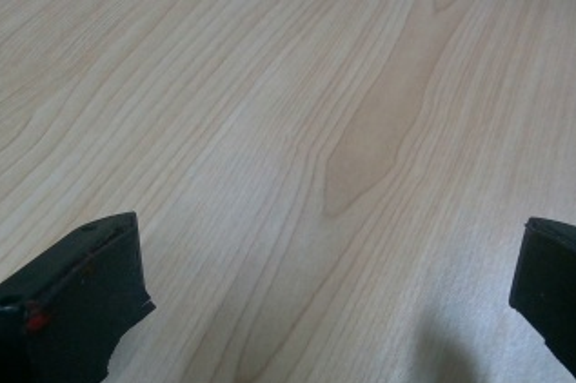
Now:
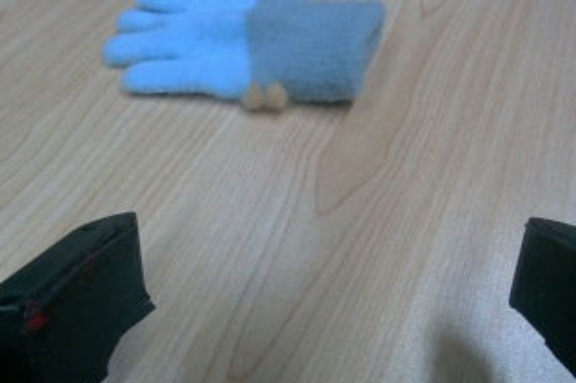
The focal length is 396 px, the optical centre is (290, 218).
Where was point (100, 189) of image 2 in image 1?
[105, 182]
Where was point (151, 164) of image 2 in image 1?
[157, 157]
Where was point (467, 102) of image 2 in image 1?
[479, 105]
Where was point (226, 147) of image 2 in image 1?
[233, 143]
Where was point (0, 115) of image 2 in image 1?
out of view
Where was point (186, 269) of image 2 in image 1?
[193, 268]
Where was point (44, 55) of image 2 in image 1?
[44, 35]
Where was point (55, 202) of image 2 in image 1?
[58, 193]
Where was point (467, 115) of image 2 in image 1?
[478, 118]
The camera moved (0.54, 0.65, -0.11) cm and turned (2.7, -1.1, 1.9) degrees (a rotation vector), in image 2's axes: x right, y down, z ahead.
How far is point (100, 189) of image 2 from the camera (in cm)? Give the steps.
Match in image 1: (105, 182)
Lens distortion: small
Without the rotation = (105, 182) rotated by (-2.7, 1.1, -1.9) degrees = (114, 207)
Disparity in y = 207 - 189 = 18 px
Pixels from centre = 207 - 218 = -11 px
Depth = (focal length * move down - pixels from centre * move ahead) / disparity = (396 * 0.65 - (-11) * (-0.11)) / 18 = (257.4 - 1.21) / 18 = 256.19 / 18 = 14.2 cm
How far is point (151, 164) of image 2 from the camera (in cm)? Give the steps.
Match in image 1: (157, 157)
Lens distortion: small
Without the rotation = (157, 157) rotated by (-2.7, 1.1, -1.9) degrees = (165, 181)
Disparity in y = 181 - 164 = 17 px
Pixels from centre = 181 - 218 = -37 px
Depth = (focal length * move down - pixels from centre * move ahead) / disparity = (396 * 0.65 - (-37) * (-0.11)) / 17 = (257.4 - 4.07) / 17 = 253.33 / 17 = 14.9 cm
